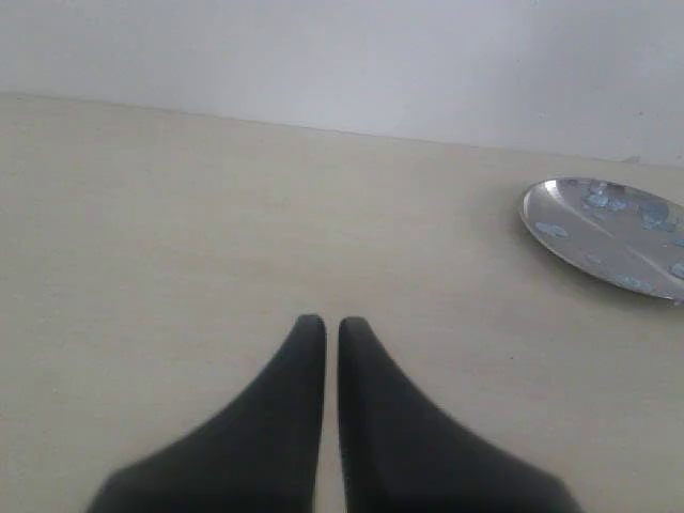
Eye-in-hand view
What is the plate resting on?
The plate is resting on a pale beige, flat surface.
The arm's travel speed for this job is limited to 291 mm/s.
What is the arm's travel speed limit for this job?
The travel speed limit is 291 mm/s.
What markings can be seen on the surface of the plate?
It has scattered, irregular pale blue patches on it.
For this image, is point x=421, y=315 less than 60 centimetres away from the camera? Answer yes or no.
yes
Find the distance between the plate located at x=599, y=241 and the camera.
50.9 centimetres
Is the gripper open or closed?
Almost closed, with a narrow gap
